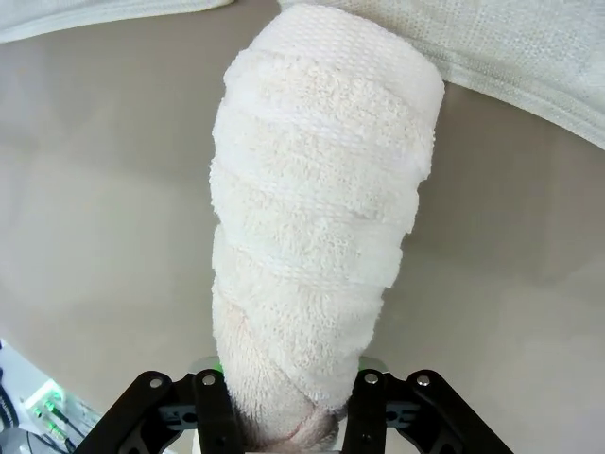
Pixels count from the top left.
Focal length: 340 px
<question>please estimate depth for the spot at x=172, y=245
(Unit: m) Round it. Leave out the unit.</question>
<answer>0.20</answer>
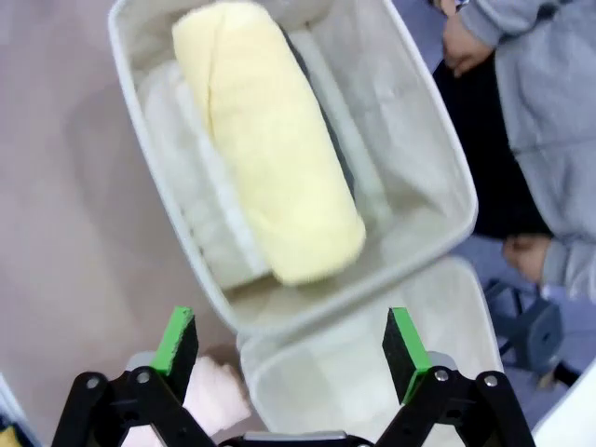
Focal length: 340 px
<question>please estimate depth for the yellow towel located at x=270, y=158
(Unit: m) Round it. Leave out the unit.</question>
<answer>0.22</answer>
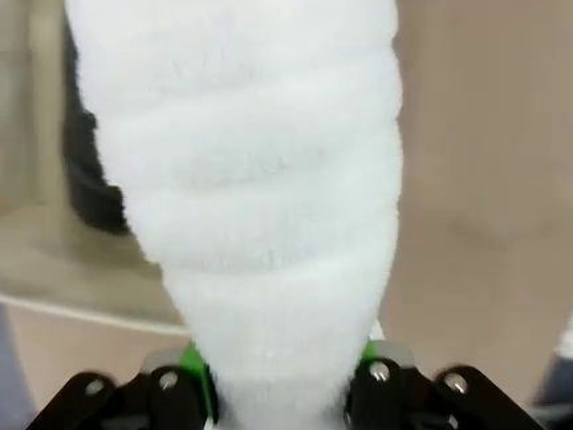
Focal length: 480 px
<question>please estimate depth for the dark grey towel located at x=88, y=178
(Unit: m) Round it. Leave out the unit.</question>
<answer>0.30</answer>
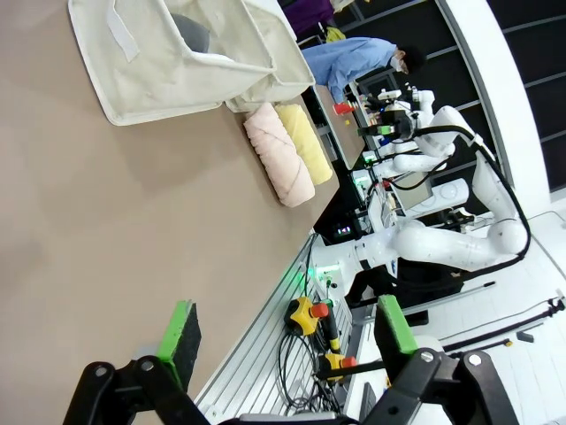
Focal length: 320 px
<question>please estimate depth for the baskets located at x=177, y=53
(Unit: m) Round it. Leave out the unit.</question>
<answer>0.28</answer>
